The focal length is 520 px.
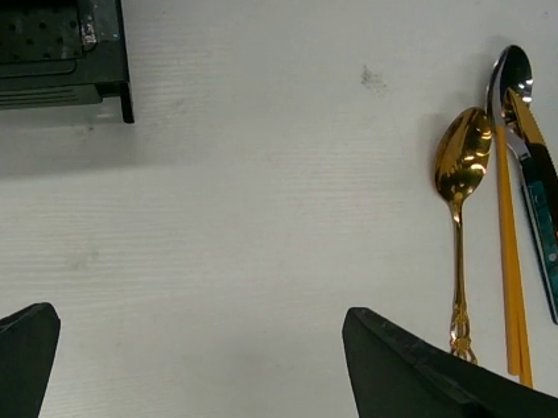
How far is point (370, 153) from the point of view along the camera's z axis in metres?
0.374

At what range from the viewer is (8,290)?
31.5 cm

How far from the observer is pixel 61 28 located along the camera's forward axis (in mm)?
296

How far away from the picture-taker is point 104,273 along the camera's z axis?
1.083 feet

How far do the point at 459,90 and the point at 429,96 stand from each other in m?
0.024

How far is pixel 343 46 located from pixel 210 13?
0.093 metres

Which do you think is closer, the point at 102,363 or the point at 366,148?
the point at 102,363

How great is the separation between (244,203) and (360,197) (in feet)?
0.272

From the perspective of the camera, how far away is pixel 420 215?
1.262 feet

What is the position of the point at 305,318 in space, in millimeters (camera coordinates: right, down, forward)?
(18, 78, 365)

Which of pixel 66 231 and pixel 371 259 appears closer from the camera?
pixel 66 231

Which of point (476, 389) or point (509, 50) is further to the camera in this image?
point (509, 50)

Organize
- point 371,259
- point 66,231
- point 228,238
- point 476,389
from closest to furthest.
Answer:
point 476,389
point 66,231
point 228,238
point 371,259

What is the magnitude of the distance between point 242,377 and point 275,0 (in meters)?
0.257

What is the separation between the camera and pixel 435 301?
38.9 cm

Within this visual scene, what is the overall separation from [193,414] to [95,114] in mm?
214

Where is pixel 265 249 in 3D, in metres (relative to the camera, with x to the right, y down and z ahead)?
(-0.010, 0.028, 0.357)

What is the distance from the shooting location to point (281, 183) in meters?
0.359

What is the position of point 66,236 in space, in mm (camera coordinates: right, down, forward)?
(-139, 18, 324)

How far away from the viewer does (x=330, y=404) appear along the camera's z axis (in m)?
0.371

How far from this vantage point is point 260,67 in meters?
0.354

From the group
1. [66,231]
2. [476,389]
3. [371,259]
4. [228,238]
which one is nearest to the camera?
[476,389]

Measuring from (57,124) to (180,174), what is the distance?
0.084m
